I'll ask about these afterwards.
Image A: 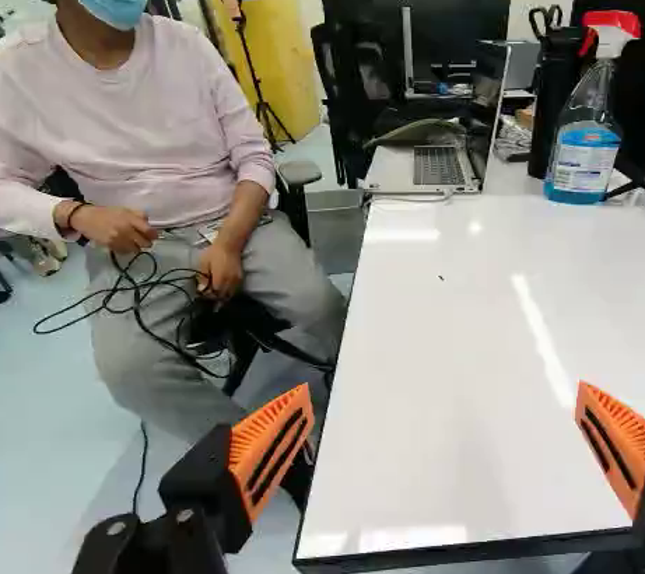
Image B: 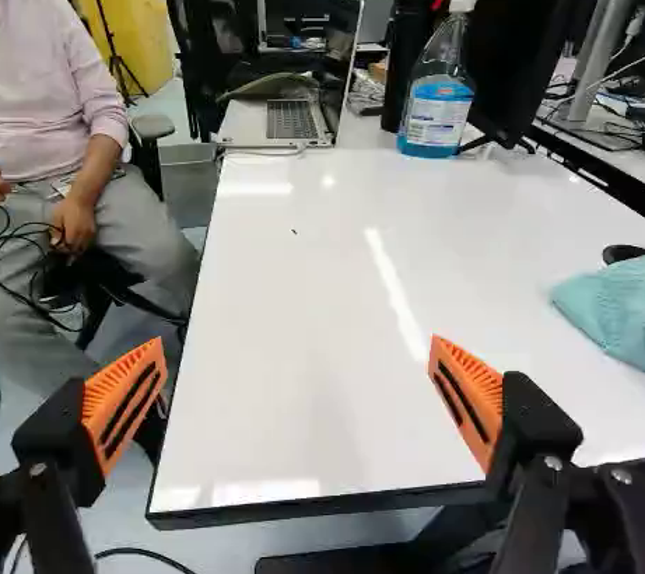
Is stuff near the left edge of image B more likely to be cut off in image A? No
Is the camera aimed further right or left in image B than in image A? Right
